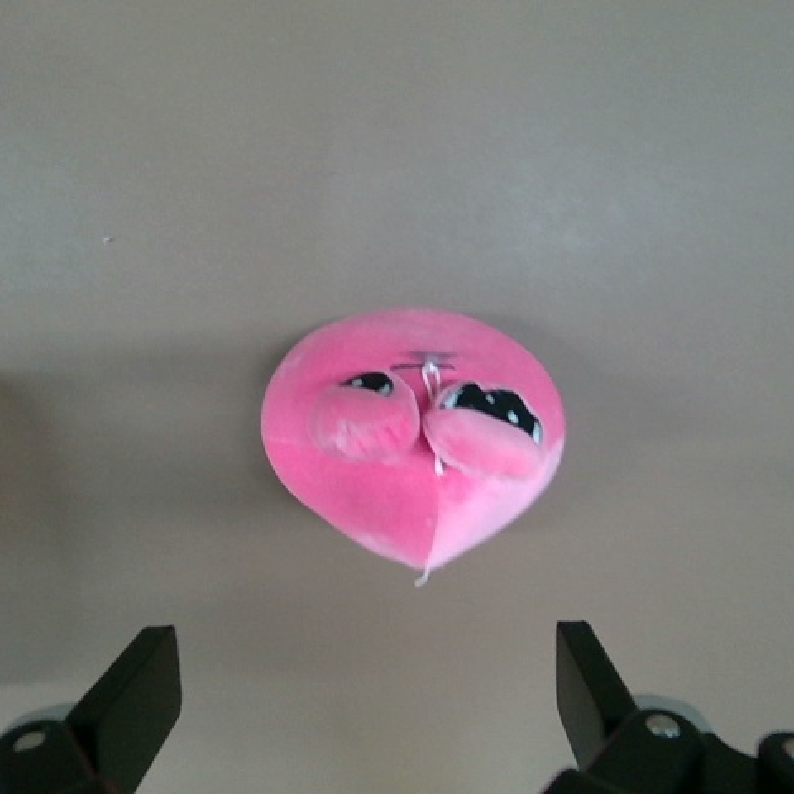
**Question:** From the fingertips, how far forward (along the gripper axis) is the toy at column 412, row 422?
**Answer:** 5.0 inches.

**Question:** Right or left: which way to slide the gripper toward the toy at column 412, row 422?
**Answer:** Right.

